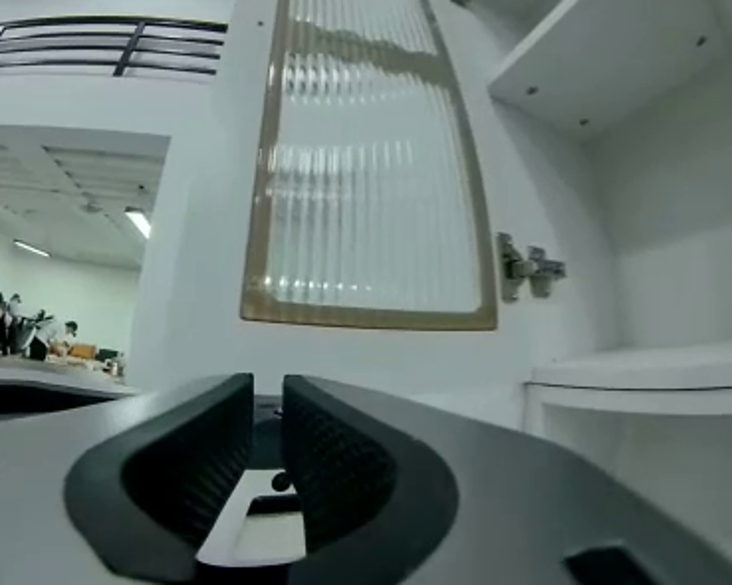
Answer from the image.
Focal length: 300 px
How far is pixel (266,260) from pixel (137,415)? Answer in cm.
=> approx. 14.0 cm
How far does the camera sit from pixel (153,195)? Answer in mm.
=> approx. 2442 mm
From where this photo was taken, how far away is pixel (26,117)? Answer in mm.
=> approx. 899 mm
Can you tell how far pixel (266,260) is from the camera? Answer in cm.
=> approx. 19.3 cm
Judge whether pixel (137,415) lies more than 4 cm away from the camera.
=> yes
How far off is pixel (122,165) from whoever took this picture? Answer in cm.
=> approx. 189.5 cm
